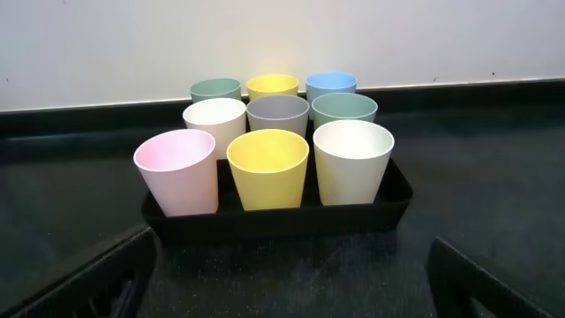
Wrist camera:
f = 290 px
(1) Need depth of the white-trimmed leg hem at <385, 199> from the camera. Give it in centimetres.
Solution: white-trimmed leg hem not found
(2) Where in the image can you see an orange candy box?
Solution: not in this picture
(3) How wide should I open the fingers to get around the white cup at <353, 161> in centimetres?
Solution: 6.5
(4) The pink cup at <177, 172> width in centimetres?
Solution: 6.9
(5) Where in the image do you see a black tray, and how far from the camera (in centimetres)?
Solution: <282, 222>, 27.1 cm
